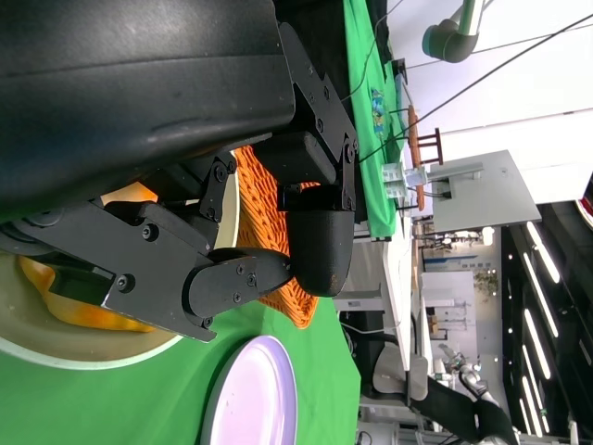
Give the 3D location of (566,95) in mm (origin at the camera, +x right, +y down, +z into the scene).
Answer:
(1318, -642, 1791)

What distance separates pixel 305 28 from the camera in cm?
82.9

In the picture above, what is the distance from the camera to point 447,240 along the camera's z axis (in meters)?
5.244

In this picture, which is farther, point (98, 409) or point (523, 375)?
point (523, 375)

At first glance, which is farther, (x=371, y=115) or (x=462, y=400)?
(x=462, y=400)

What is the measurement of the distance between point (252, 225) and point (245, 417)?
251 mm

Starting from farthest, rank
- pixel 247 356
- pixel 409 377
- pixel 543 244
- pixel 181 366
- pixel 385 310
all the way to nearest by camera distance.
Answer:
1. pixel 543 244
2. pixel 409 377
3. pixel 385 310
4. pixel 247 356
5. pixel 181 366

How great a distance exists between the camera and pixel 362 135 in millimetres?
989

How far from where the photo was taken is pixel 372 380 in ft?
6.445

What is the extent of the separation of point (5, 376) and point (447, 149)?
223.6 cm

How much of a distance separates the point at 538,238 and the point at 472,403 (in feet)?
11.813

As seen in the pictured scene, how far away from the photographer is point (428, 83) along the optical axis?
189.6 cm

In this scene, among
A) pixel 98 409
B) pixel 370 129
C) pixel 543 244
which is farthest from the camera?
pixel 543 244

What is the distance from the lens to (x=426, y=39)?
4.861ft

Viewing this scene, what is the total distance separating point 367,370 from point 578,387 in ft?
12.461

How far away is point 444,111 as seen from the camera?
197.5cm

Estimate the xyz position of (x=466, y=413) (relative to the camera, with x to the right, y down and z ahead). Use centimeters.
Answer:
(91.6, 106.7, 201.0)

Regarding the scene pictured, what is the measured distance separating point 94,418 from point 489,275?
5613 millimetres

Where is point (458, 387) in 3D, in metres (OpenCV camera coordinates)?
(1.051, 1.107, 2.434)

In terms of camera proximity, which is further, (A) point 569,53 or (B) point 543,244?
(B) point 543,244

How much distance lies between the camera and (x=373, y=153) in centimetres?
101.1

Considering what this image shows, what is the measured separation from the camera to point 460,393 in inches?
83.81

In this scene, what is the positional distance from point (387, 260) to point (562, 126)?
1.388m
